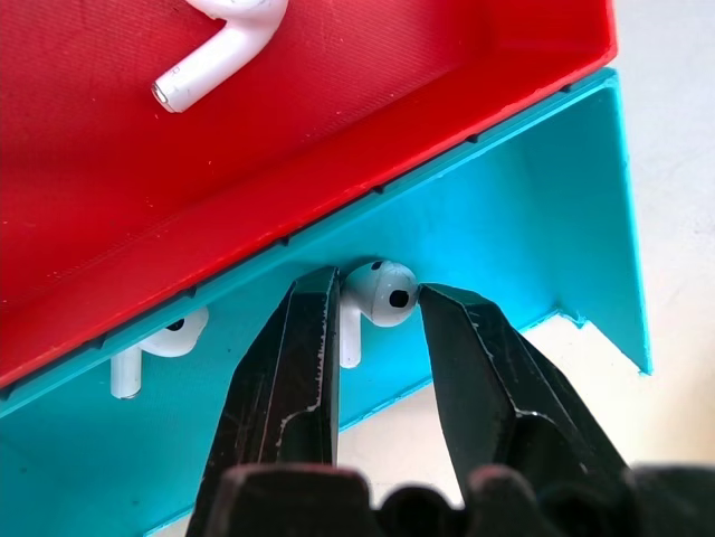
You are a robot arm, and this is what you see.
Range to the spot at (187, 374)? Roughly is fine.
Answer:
It's 11 cm away.
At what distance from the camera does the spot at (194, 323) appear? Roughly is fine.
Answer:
Around 10 cm.
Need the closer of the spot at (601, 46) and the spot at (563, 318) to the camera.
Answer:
Closer: the spot at (601, 46)
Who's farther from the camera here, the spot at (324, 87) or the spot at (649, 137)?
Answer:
The spot at (649, 137), by depth.
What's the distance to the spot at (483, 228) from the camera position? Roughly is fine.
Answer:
The camera is 11 cm from the spot at (483, 228).
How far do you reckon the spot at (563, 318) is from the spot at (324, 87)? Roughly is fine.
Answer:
approx 10 cm
